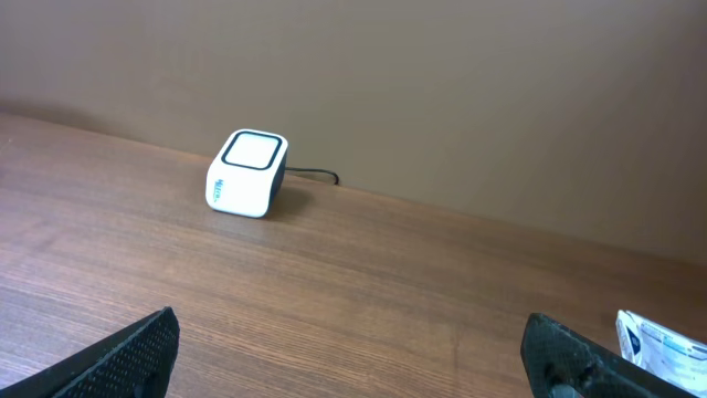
1. What is the forward (approach-axis) distance from the jaw tips to the white barcode scanner?
[a] 0.382m
[b] 0.230m
[a]
2. How far sideways must you move the gripper to be aligned with the white barcode scanner?
[a] right by 0.142m
[b] left by 0.142m
[b]
